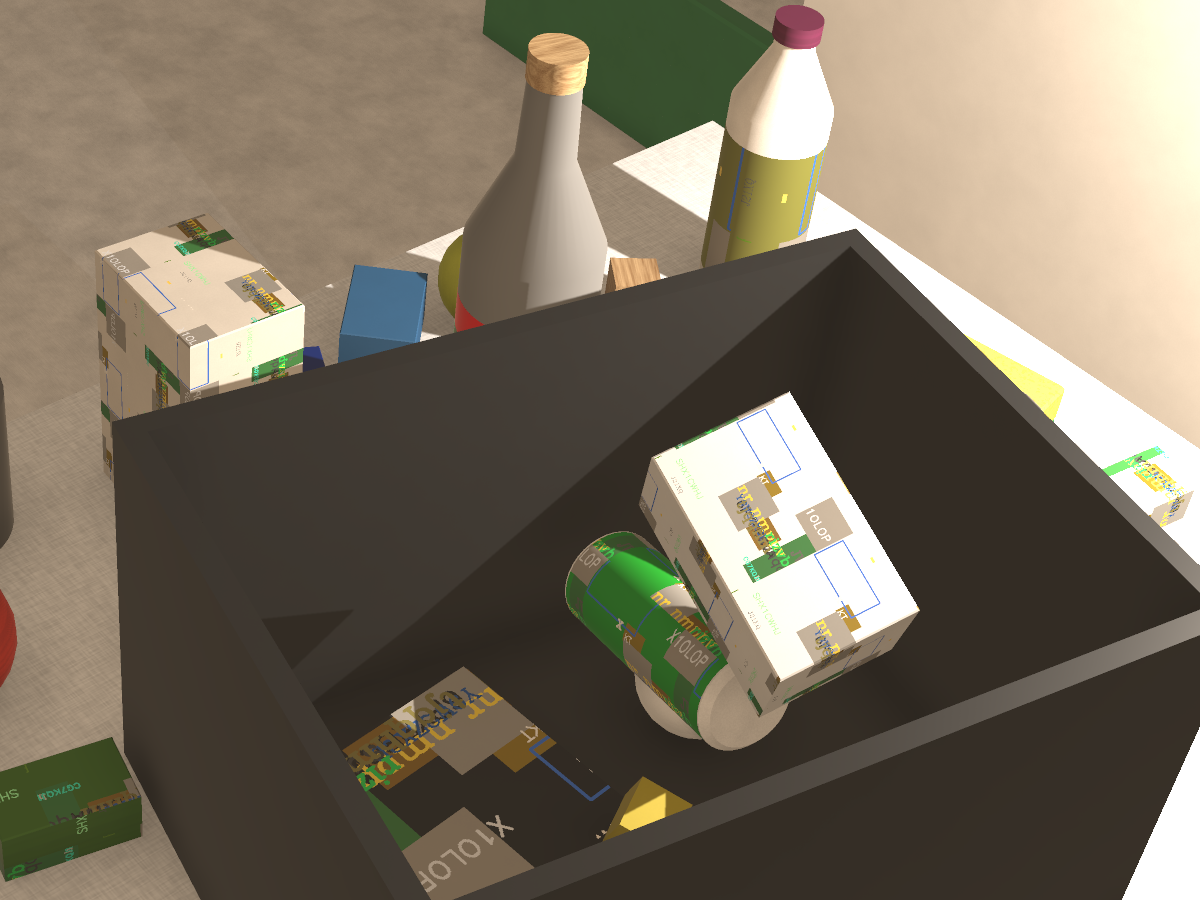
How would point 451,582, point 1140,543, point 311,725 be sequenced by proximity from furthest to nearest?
1. point 451,582
2. point 1140,543
3. point 311,725

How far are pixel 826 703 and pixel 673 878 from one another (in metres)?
0.355

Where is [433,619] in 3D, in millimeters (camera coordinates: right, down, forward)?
(-86, 88, 1138)

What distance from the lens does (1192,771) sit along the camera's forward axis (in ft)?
3.854

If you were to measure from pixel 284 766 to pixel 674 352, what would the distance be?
0.337 metres

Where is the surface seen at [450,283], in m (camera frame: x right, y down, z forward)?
(-0.092, -0.102, 1.350)

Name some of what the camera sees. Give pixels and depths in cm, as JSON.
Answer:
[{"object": "bottle", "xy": [772, 146], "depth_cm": 134.7}]

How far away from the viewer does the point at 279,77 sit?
3018 millimetres

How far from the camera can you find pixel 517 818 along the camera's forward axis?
3.438 ft

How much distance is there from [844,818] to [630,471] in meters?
0.312

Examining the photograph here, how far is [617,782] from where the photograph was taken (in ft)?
3.667

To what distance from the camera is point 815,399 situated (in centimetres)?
118.4

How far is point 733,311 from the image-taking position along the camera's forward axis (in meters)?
1.104

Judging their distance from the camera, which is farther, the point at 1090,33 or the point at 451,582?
the point at 1090,33

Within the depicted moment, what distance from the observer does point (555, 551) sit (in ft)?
3.788

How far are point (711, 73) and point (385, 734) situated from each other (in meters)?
1.881

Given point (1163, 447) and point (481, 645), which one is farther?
point (1163, 447)

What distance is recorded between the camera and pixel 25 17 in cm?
305.5
